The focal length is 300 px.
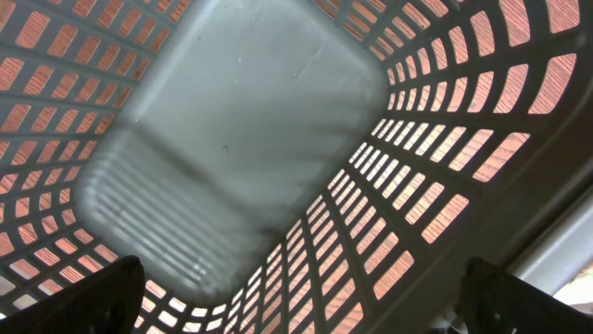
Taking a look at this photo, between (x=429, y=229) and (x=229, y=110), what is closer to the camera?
(x=429, y=229)

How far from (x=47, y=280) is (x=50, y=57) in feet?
0.68

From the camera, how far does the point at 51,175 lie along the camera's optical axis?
307mm

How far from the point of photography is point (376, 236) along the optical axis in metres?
0.18

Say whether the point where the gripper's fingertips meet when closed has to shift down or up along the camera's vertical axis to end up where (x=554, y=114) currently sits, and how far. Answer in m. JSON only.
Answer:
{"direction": "up", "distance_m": 0.055}

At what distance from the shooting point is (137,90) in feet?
1.08

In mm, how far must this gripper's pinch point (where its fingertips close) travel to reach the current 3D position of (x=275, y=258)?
242

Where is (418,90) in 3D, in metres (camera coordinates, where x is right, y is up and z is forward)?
(0.104, 0.067, 0.259)

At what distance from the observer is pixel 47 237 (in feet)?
1.02

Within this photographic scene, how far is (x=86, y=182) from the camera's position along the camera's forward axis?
0.35 metres

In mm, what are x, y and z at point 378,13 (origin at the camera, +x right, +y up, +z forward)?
(67, 128, 249)

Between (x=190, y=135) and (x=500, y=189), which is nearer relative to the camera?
(x=500, y=189)

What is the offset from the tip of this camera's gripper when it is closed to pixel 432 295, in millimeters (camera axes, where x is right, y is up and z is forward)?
(53, -15, 20)

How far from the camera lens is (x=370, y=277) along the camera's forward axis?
0.525 feet

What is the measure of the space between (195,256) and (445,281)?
0.32 meters

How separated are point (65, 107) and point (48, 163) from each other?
6.7 centimetres

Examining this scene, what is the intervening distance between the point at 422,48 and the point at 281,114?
6.36 inches

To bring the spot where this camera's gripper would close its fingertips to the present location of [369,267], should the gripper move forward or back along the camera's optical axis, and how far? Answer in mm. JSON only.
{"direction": "forward", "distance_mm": 72}

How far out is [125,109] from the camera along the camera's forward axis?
13.13 inches

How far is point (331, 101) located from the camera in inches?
13.30

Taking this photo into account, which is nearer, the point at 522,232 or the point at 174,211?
the point at 522,232

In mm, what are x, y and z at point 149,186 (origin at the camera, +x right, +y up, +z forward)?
(-177, -23, 358)

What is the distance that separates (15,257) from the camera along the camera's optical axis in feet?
0.92

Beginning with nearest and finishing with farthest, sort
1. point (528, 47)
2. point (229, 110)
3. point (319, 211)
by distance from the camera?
1. point (528, 47)
2. point (319, 211)
3. point (229, 110)

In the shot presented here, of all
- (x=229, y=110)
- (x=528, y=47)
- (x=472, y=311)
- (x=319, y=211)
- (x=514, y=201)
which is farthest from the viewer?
(x=229, y=110)

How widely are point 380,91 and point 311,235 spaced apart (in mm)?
175

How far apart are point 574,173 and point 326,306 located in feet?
0.45
